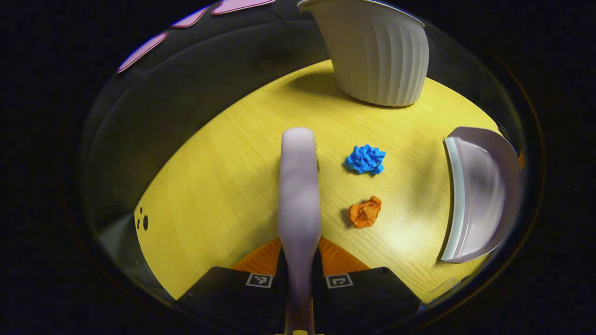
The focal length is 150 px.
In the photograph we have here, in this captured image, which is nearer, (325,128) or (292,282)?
(292,282)

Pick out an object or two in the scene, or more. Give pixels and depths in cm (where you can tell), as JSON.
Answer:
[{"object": "small broom", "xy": [299, 186], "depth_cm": 12.6}, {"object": "dustpan", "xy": [479, 195]}, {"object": "yellow desktop", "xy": [209, 186], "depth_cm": 24.2}]

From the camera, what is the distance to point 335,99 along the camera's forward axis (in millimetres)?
275

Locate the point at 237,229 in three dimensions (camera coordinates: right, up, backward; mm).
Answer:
(-89, -99, -191)

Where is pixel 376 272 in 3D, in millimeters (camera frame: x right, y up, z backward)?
(52, -76, -64)

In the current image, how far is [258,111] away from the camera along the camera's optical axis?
30.9cm

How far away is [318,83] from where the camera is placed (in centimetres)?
31.9

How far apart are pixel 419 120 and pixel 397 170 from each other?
15.7cm

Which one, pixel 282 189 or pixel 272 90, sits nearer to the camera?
pixel 282 189

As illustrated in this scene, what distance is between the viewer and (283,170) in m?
0.137

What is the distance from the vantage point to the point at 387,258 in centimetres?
12.4

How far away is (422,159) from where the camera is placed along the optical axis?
0.172 meters

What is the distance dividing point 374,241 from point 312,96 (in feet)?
1.081

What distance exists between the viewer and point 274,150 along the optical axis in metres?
0.244

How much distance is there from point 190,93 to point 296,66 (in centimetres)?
27.7

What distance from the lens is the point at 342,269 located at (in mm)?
82

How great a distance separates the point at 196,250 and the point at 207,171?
6.98 inches
